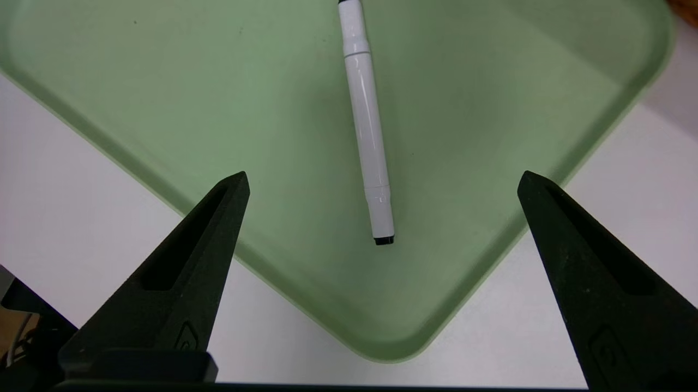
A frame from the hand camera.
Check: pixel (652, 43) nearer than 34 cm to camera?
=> yes
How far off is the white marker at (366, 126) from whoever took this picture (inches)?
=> 8 in
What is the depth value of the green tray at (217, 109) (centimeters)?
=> 24 cm
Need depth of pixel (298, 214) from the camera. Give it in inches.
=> 9 in
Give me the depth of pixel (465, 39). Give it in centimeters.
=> 21 cm
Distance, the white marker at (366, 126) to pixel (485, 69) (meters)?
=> 0.08 m
